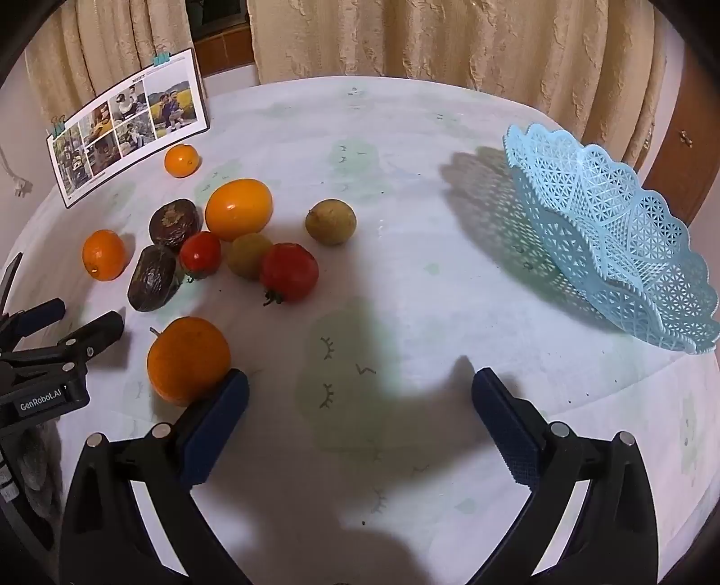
- Locate an orange-yellow fruit with one point. (Use "n/a" if it's out of view.)
- (x=238, y=209)
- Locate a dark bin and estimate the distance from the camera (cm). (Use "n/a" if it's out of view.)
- n/a
- Is the spot at (x=344, y=267) less than 33cm away from where the picture was taken? True or false?
- true
